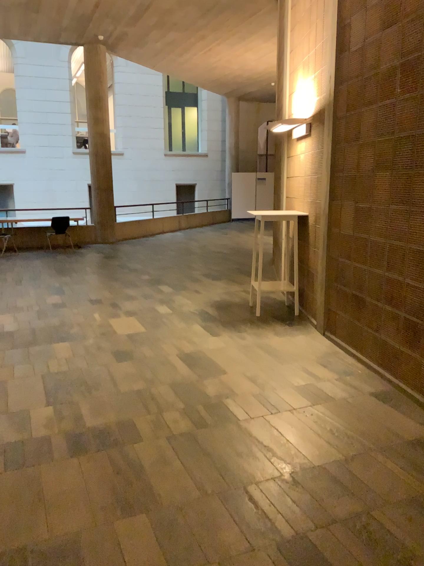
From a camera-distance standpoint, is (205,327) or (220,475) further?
(205,327)

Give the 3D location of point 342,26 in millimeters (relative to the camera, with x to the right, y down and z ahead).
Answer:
(1111, -2184, 4043)

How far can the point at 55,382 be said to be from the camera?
3.60 meters

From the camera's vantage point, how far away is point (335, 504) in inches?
88.3

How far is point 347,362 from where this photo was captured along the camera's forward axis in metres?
4.01

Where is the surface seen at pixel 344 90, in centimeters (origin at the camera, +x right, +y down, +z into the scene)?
(113, -163, 404)

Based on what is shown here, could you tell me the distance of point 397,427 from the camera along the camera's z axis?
2.94 metres

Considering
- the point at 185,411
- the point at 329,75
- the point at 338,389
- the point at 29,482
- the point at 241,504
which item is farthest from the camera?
the point at 329,75

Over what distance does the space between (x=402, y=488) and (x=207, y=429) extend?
1143mm

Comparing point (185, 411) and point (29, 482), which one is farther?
point (185, 411)

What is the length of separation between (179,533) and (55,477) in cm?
77

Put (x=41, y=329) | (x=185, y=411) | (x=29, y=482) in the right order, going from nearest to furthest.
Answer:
1. (x=29, y=482)
2. (x=185, y=411)
3. (x=41, y=329)

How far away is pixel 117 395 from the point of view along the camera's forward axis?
338 cm

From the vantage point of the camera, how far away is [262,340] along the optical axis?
4.57 metres

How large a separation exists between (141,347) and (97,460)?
183 cm

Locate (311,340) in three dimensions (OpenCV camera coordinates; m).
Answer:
(0.96, 0.58, 4.59)

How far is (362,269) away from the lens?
3926 millimetres

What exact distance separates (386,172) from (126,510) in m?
2.83

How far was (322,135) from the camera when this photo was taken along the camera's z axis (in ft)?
14.8

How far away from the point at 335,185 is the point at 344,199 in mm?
229

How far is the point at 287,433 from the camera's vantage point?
2.88 m

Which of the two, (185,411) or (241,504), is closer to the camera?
(241,504)

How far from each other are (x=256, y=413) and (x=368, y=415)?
73cm
